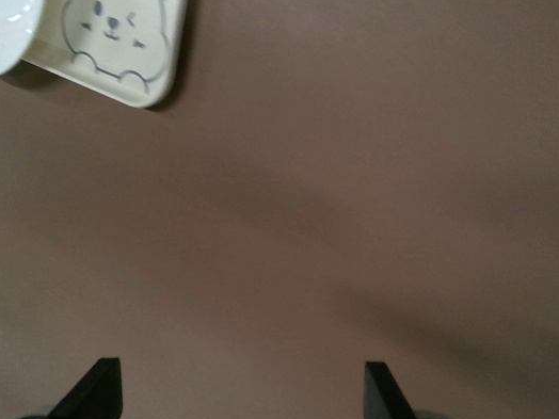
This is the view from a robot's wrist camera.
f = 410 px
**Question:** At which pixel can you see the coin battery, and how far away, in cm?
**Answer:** can't see any coin battery

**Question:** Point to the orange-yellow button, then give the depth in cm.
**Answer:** no orange-yellow button in view

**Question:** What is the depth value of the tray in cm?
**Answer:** 32

